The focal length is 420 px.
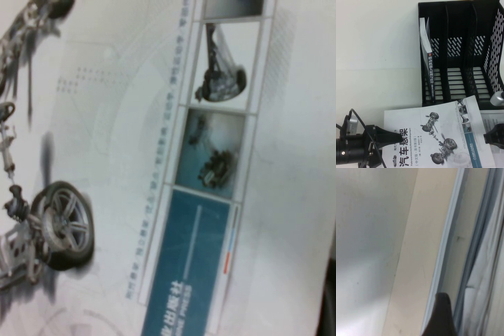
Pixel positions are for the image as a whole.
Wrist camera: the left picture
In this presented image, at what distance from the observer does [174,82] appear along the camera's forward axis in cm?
13.1

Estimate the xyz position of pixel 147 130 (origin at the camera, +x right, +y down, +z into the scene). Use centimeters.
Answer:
(-0.7, -1.2, 13.5)

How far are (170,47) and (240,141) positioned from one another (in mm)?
39

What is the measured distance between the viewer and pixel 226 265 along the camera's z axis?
0.117 metres

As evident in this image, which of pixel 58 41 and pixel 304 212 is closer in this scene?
pixel 304 212

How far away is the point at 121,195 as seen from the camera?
5.47 inches

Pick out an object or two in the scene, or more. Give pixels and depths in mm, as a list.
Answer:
- cover (124, 161): 140 mm

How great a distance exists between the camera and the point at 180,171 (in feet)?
0.417

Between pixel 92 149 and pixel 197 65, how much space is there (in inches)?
1.87

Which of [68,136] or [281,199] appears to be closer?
[281,199]

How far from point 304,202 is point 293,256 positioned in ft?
0.046

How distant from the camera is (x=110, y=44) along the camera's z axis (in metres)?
0.148

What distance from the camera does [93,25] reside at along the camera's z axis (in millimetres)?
153

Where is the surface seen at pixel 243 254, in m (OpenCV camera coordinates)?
(0.020, 0.024, 0.115)

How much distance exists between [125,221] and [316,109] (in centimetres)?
6.7

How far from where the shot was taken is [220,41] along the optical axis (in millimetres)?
123

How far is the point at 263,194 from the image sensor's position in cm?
11.3

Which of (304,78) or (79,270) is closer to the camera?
(304,78)
